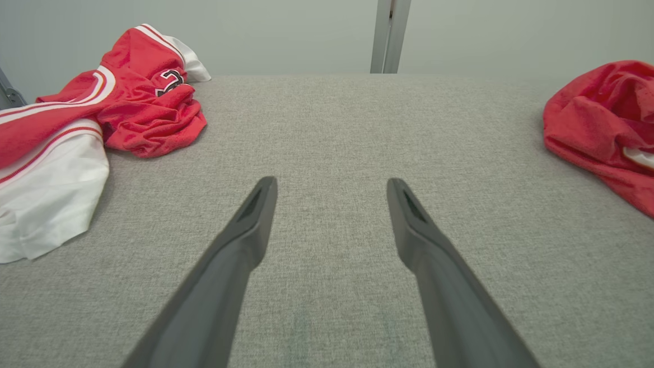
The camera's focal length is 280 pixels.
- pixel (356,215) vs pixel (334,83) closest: Pixel (356,215)
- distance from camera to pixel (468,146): 10 inches
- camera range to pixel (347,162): 9 inches
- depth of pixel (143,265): 7 inches
